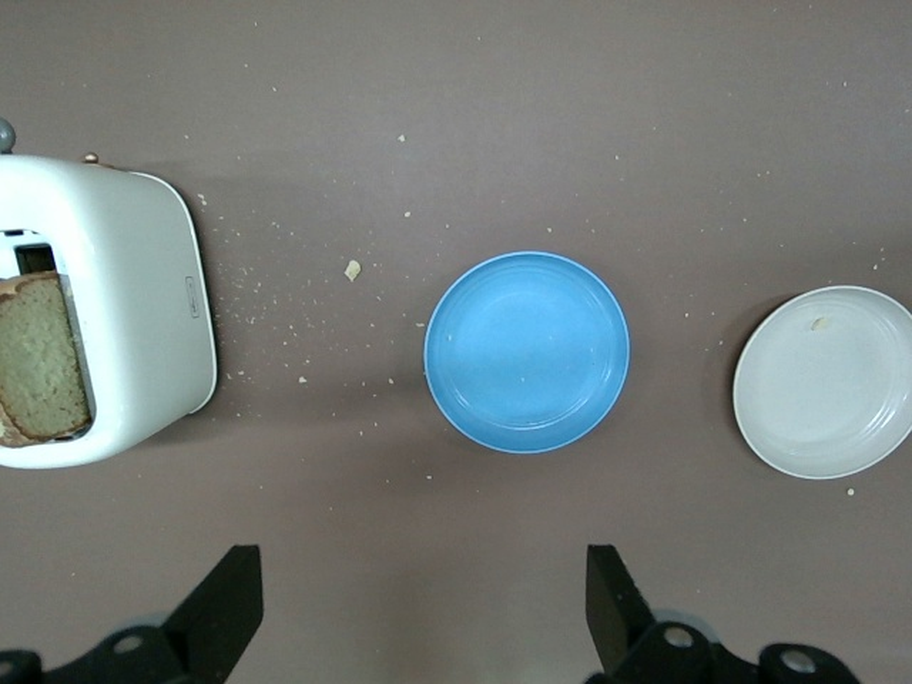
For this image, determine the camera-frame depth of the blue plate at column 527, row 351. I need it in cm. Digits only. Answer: 55.2
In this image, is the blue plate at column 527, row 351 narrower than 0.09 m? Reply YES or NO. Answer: NO
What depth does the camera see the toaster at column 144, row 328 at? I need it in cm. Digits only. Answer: 41.9
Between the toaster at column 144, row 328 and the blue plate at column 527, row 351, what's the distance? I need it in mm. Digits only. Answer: 337
